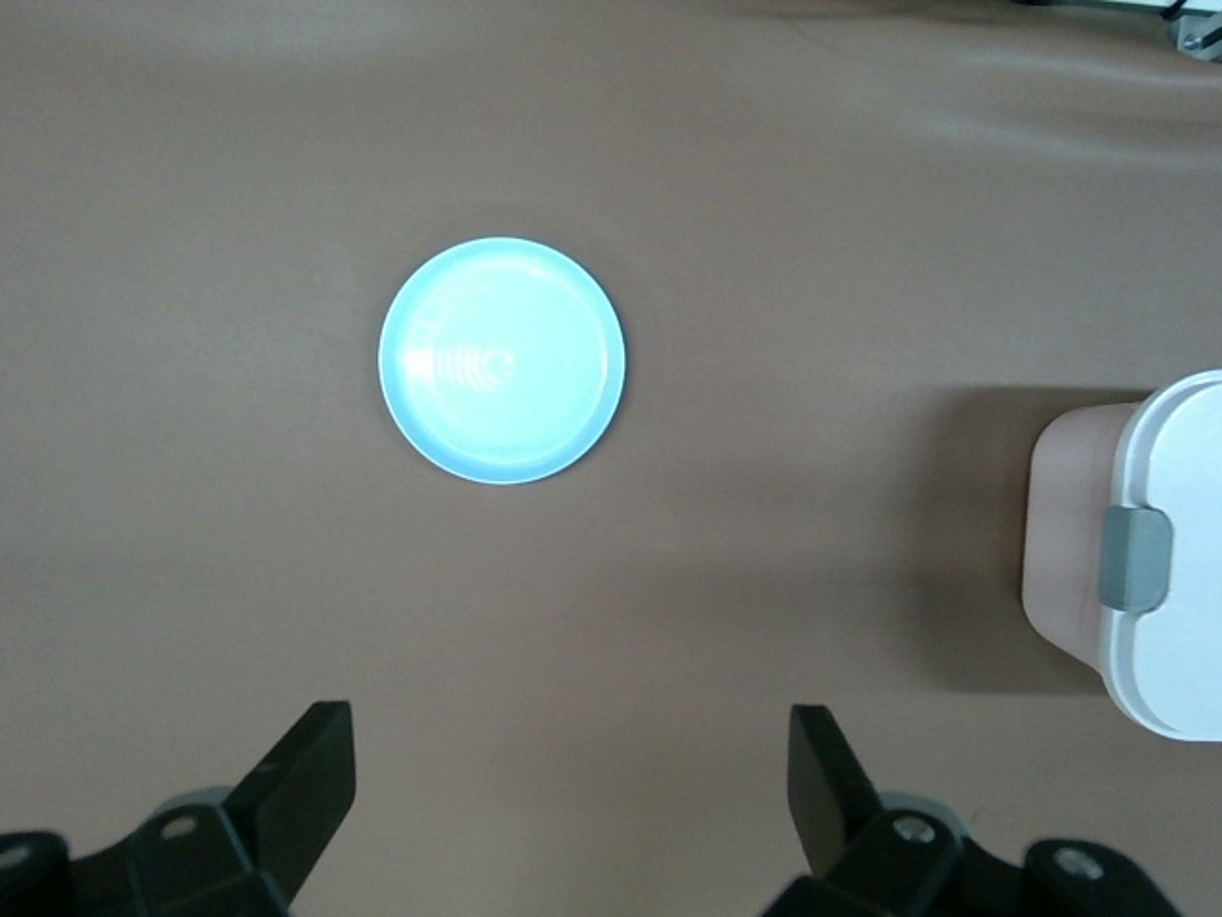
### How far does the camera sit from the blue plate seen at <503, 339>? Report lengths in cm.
57.1 centimeters

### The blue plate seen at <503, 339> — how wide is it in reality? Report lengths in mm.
186 millimeters

